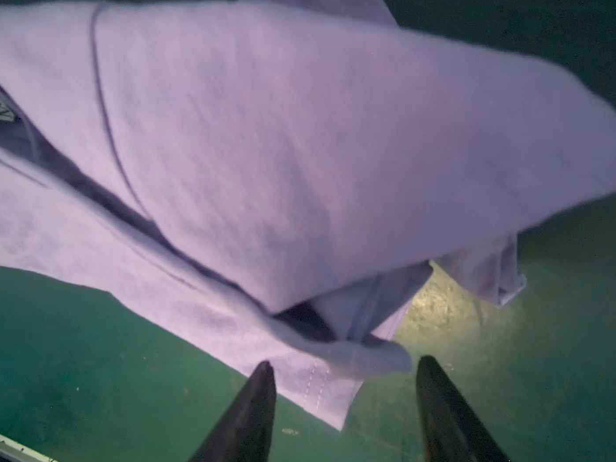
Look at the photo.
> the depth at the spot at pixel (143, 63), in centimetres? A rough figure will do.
9 centimetres
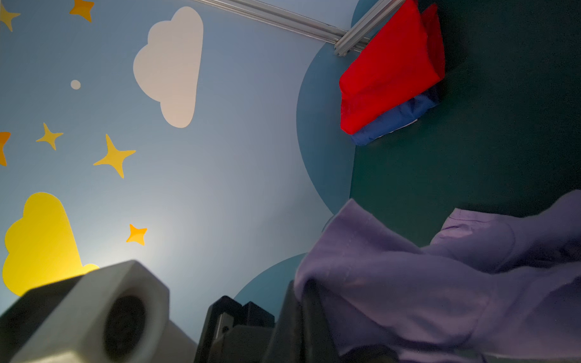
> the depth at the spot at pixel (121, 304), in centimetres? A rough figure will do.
8 centimetres
